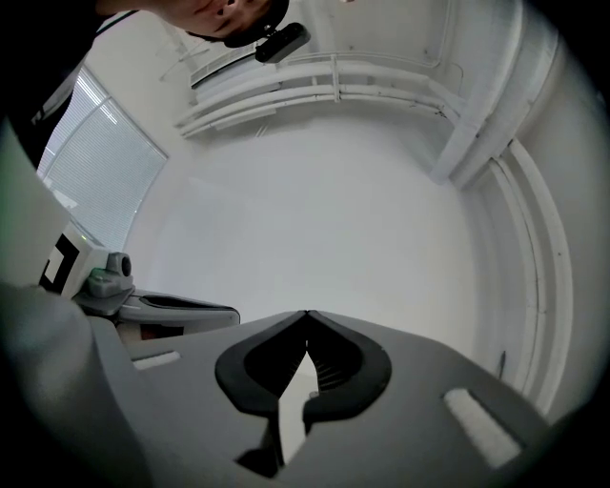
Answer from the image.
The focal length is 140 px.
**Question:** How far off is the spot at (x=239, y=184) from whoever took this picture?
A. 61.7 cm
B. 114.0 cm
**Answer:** B.

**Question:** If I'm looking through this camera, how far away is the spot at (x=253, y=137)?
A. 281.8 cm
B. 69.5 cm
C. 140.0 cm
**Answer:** C.

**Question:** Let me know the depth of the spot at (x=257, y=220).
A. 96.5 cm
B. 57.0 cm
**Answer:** A.

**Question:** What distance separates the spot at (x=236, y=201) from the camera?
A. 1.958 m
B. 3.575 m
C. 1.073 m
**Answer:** C.

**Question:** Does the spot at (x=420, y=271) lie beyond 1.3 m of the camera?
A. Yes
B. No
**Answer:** B.

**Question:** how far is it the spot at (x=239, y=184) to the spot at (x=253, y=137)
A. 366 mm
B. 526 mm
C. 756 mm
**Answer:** C.

